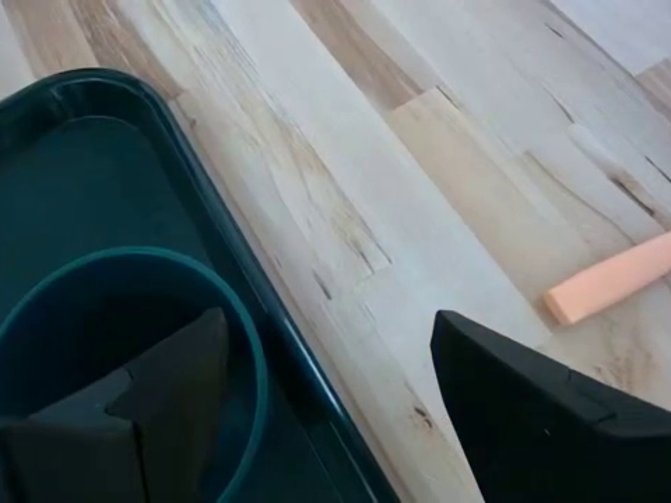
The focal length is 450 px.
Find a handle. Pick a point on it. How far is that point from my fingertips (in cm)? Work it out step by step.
Where the fingertips would meet: at (336, 333), depth ~ 10.9 cm
Handle: at (597, 287), depth ~ 21.1 cm
Ahead = object depth - fingertip depth = 21.1 - 10.9 = 10.2 cm
Right of the fingertips ~ 13.2 cm
Down from the fingertips ~ -0.4 cm
Distance = sqrt(ahead**2 + right**2 + down**2) = sqrt(10.2**2 + 13.2**2 + (-0.4)**2) = 16.7 cm
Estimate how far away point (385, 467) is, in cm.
20.9
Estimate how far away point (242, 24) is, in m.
0.308
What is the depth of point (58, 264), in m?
0.259
